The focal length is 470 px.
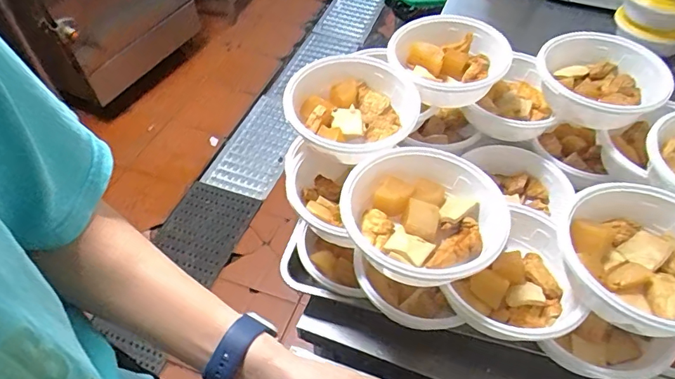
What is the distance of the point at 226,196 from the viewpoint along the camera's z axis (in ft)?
6.082

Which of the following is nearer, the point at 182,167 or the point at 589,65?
the point at 589,65

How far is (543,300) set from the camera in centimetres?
52.7

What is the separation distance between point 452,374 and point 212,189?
1444 mm

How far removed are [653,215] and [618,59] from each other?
335mm

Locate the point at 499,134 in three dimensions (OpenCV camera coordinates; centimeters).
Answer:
(25.0, -8.5, 72.9)

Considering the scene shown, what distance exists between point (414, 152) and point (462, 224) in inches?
4.01

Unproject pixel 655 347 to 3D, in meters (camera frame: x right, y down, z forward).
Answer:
(0.375, 0.187, 0.559)

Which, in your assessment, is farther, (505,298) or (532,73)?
(532,73)

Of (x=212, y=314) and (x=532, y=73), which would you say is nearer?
(x=212, y=314)

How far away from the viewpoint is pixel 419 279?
0.452 metres

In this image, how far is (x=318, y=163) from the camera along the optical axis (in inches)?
25.35

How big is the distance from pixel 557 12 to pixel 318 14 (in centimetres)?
168.0

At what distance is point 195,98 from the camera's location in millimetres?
2269

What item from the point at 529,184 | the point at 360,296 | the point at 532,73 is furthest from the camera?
the point at 532,73

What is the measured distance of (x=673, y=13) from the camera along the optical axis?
1.038 meters

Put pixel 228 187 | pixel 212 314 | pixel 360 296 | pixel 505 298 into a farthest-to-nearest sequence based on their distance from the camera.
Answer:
pixel 228 187 → pixel 360 296 → pixel 505 298 → pixel 212 314

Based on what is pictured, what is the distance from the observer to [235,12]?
2525 mm

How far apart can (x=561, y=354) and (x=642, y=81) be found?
0.506 metres

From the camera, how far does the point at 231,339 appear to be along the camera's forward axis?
0.350 metres

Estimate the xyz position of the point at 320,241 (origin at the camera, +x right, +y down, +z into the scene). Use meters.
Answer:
(-0.026, 0.079, 0.715)

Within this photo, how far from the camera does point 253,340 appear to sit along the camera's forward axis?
35.1 centimetres

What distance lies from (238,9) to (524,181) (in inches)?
86.74
